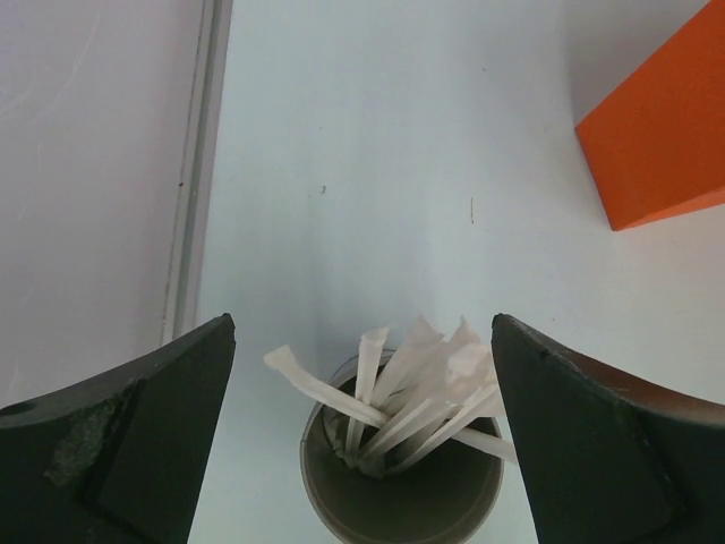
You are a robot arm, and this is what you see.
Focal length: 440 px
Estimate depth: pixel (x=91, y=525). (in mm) It's about 74 mm away.
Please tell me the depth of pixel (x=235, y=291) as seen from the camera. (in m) Its depth is about 0.39 m.
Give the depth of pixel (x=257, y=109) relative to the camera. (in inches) About 17 in.
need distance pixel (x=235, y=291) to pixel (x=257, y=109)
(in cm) The distance is about 18 cm.
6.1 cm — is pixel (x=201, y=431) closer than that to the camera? no
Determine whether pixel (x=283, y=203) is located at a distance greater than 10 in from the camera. yes
